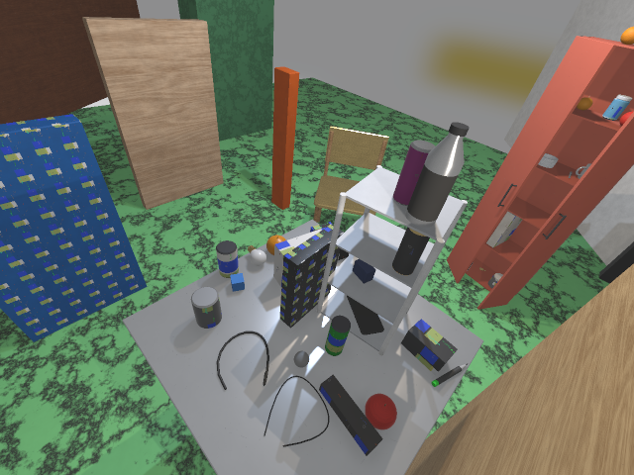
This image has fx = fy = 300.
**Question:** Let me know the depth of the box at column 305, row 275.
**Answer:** 799 mm

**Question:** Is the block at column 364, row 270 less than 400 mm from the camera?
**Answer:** no

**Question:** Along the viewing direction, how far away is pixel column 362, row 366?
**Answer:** 853 mm

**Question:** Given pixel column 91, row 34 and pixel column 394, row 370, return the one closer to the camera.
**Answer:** pixel column 394, row 370

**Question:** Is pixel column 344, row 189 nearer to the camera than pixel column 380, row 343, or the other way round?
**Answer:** pixel column 380, row 343

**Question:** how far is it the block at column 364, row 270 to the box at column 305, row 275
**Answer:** 177 mm

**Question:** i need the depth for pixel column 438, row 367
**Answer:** 836 mm

